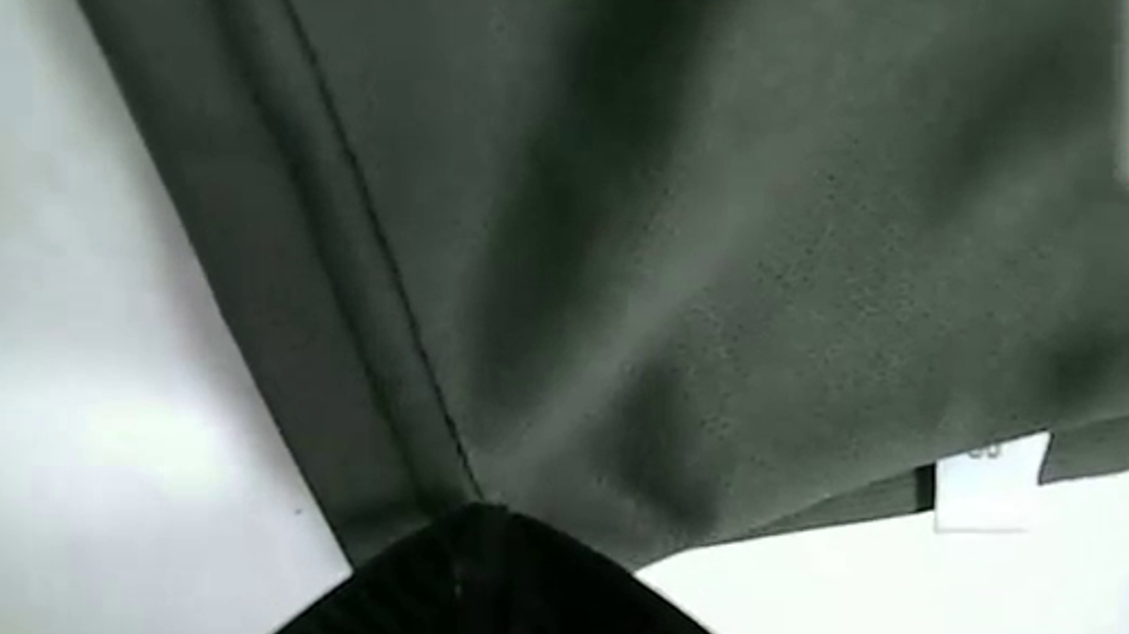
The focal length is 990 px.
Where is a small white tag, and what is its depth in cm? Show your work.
Pixel: (987, 488)
Opposite edges: (937, 483), (1038, 483)
Span in the image = 1038 - 937 = 101 px
Physical span: about 1.6 cm
Depth = focal length * physical span / span in the image = 990 * 1.6 / 101 = 15.7 cm
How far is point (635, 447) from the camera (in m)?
0.136
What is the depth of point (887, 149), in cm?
11.7
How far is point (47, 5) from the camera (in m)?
0.101
